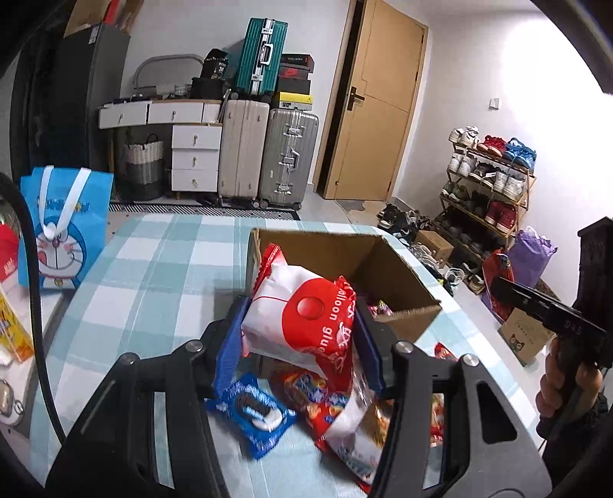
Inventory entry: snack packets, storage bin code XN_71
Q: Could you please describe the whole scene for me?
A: A black gripper with blue pads is holding a red and white packet above a table with a checked cloth, where an open cardboard box and several snack packets sit. Behind the table are suitcases, a white set of drawers and a wooden door. On the right, a rack full of shoes stands against the wall, and a hand holds a black device near the edge.
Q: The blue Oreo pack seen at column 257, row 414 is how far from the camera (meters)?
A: 0.21m.
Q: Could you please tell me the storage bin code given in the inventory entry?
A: The storage bin code is XN_71.
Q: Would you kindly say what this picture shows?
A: It shows a gripper holding a red and white packet over a table with snack packets and an open cardboard box in a home-like room.
